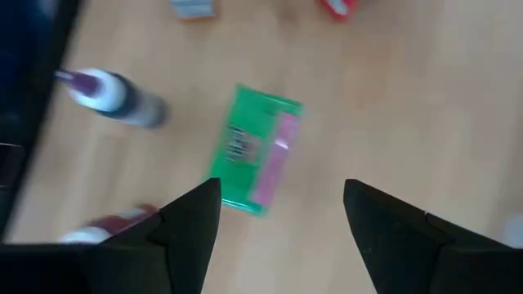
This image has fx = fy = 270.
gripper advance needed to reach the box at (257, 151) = 4.2 cm.
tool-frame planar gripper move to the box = 1.2 cm to the left, 0.0 cm up.
